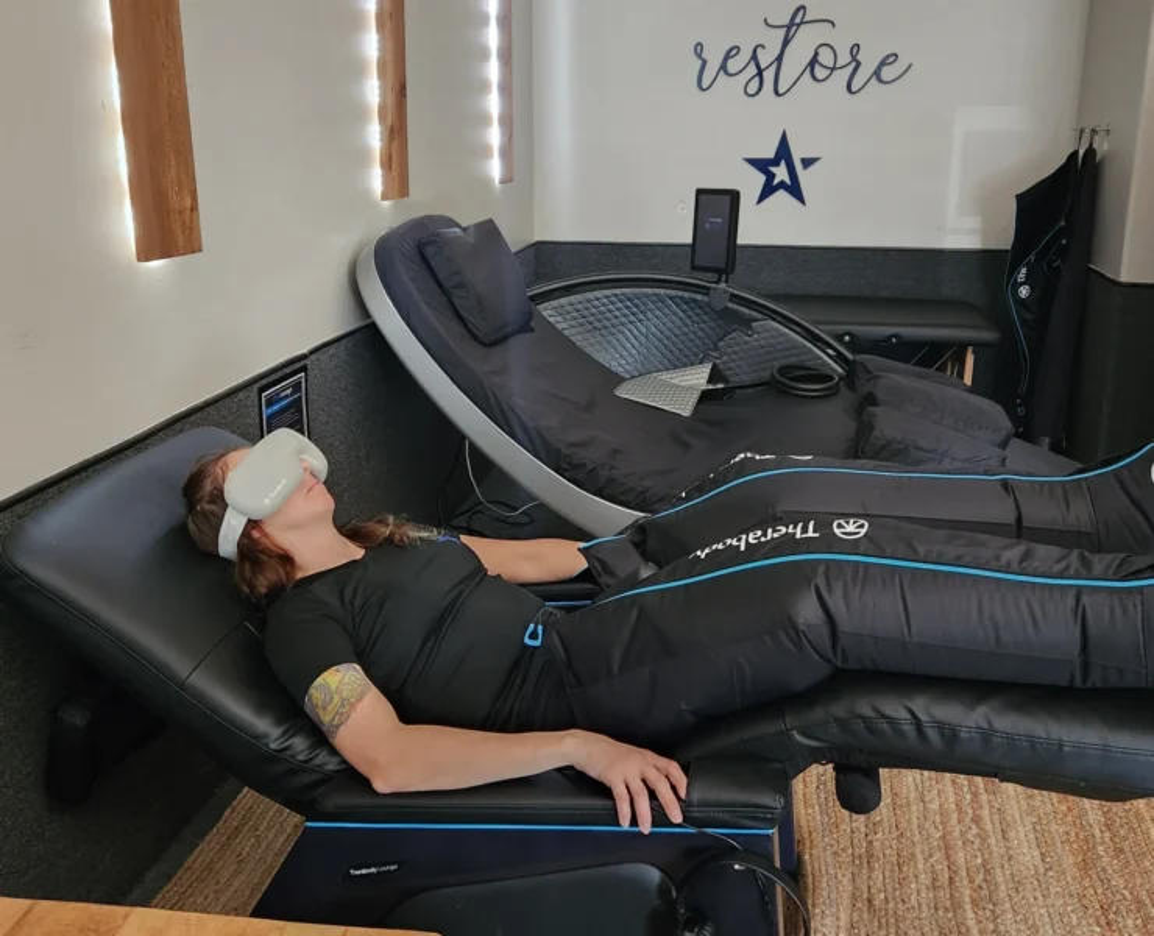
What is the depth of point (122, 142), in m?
1.51
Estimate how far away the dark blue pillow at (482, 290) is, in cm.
254.9
